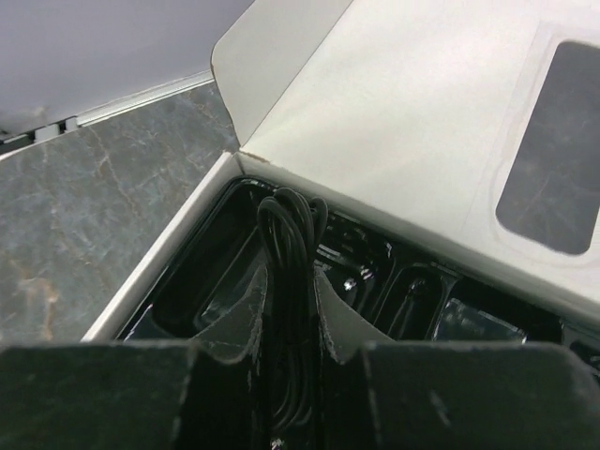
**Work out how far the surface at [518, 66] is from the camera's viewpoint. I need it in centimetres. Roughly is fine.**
23cm

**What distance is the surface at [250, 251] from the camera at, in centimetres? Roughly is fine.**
23cm

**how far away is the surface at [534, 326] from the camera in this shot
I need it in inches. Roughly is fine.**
7in

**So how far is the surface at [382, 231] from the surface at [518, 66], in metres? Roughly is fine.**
0.14m

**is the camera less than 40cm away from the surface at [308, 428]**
yes

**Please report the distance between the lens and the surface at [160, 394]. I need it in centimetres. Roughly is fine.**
3cm

